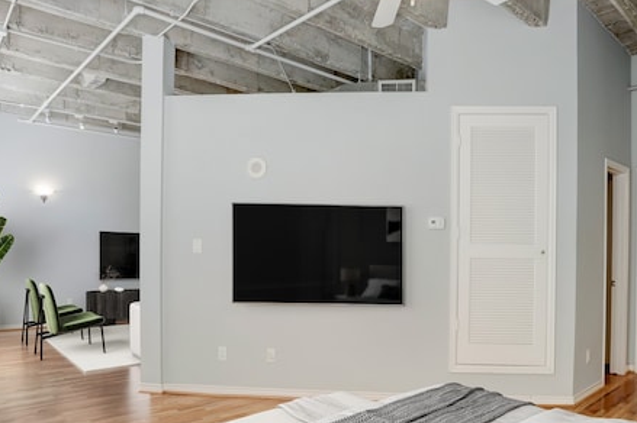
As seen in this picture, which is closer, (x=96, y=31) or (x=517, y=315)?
(x=517, y=315)

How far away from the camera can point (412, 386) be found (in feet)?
12.8

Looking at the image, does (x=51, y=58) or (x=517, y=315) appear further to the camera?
(x=51, y=58)

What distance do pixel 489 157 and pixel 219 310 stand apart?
2535mm

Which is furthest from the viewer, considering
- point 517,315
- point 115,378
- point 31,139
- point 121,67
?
point 31,139

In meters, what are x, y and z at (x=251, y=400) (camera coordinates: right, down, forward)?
(-0.54, 1.53, 3.95)

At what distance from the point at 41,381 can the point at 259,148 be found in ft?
9.39

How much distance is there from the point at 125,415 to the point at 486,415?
2.79m

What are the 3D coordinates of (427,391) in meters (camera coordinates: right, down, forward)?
(0.49, 0.81, 2.17)

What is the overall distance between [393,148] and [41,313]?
4.48 meters

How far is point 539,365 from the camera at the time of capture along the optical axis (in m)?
3.79

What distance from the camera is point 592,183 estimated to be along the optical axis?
4160 mm

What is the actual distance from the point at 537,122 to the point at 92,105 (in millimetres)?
5722

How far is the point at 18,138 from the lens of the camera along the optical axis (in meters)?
7.35

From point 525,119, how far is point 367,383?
247cm

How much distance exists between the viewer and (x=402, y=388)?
3945mm

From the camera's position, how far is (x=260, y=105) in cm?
427

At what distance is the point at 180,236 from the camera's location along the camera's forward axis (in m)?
4.26

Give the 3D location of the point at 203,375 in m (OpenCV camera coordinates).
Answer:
(-0.96, 1.38, 4.14)

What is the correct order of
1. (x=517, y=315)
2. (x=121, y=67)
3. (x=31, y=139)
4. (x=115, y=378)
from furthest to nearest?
(x=31, y=139) → (x=121, y=67) → (x=115, y=378) → (x=517, y=315)

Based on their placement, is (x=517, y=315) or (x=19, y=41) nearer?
(x=517, y=315)

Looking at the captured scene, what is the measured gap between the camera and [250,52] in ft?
16.7

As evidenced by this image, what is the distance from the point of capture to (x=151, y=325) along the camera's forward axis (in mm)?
4215
